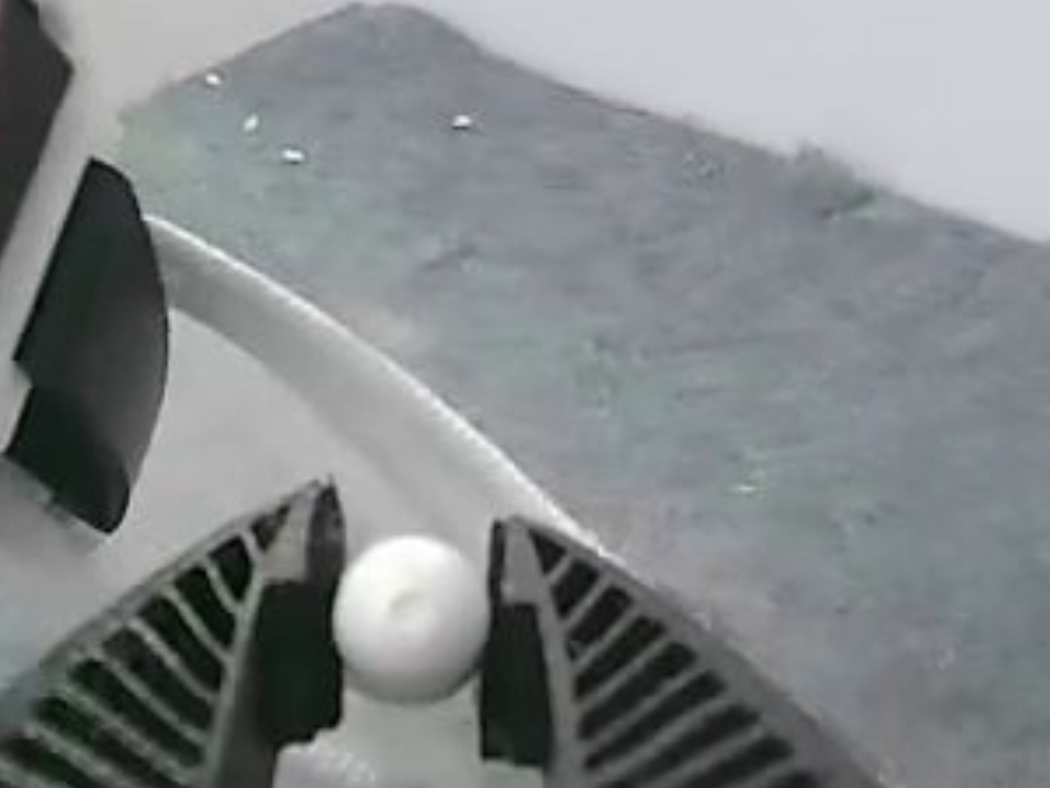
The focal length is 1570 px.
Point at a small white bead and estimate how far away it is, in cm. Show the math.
Pixel: (411, 614)
Edge pixels: (334, 619), (488, 619)
Span in the image = 488 − 334 = 154 px
Actual span ≈ 1.2 cm
Distance = focal length × actual span / span in the image = 1570 × 1.2 / 154 = 12.2 cm
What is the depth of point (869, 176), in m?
0.535
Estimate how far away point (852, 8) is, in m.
0.518
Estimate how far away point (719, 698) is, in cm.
10.1
